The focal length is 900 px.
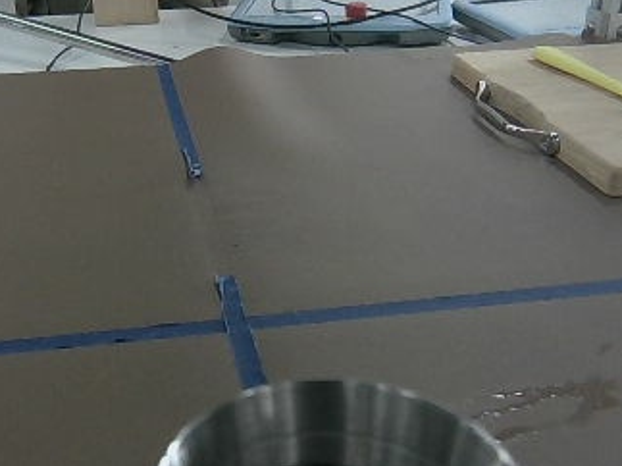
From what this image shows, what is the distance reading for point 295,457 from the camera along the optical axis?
158mm

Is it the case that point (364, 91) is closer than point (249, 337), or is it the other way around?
point (249, 337)

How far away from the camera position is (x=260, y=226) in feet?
1.490

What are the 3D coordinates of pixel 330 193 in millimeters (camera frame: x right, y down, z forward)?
(10, -22, 492)

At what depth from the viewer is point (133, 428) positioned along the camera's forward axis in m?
0.309

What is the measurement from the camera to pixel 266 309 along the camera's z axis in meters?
0.383

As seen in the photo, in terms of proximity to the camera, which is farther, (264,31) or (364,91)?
(264,31)

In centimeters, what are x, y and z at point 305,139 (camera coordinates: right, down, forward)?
(-0.4, -5.9, 56.5)

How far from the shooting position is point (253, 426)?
0.504ft

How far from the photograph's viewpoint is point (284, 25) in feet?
3.784

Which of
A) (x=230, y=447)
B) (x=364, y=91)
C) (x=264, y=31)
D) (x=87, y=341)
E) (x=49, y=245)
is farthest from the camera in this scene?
(x=264, y=31)

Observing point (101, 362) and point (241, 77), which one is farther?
point (241, 77)

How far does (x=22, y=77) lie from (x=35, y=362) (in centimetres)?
40.0

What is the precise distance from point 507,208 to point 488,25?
751mm

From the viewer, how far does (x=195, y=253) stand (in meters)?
0.427

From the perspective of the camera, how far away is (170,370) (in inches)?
13.42

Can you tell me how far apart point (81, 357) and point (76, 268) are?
75mm

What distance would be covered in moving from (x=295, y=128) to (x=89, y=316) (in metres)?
0.252

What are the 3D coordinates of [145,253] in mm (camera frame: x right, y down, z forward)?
(-80, 10, 427)

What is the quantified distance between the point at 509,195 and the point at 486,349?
0.153m

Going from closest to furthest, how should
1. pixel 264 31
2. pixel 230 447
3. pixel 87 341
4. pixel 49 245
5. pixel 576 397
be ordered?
pixel 230 447 < pixel 576 397 < pixel 87 341 < pixel 49 245 < pixel 264 31

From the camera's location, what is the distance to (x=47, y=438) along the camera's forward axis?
303mm

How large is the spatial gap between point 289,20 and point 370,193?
0.732 m
